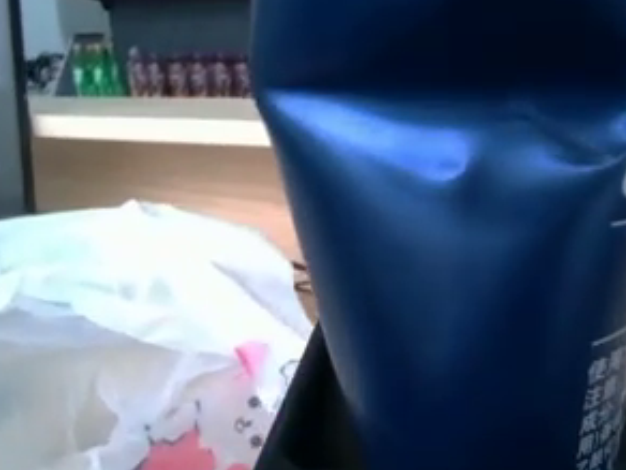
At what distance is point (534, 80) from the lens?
0.05 meters

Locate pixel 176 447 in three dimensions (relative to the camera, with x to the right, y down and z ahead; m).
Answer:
(-0.078, 0.124, 0.414)

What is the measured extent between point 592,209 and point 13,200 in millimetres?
615

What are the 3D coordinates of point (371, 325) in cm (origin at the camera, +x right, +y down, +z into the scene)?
(0.5, 0.8, 5.9)

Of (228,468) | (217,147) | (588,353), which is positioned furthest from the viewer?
(217,147)

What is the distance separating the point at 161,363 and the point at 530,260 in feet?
1.34

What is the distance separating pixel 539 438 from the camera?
5.9 cm

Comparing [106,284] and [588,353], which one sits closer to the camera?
[588,353]

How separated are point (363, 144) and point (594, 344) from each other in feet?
0.08

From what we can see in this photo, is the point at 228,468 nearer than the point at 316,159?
No

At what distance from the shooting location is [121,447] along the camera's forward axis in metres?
0.43

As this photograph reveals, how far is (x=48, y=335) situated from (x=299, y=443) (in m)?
0.37

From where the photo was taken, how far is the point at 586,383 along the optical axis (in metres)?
0.06

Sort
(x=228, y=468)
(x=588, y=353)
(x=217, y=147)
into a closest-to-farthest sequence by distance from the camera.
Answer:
(x=588, y=353), (x=228, y=468), (x=217, y=147)

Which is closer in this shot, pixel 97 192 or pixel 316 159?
pixel 316 159

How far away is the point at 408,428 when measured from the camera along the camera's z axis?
2.43 inches

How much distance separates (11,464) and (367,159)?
42.9 centimetres

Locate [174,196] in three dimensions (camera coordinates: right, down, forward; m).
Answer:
(-0.124, -0.035, 0.673)

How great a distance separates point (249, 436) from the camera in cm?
40.7

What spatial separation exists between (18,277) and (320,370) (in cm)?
34.5

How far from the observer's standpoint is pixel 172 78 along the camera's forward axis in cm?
214.1

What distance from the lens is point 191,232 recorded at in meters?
0.41

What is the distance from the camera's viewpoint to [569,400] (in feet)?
0.19
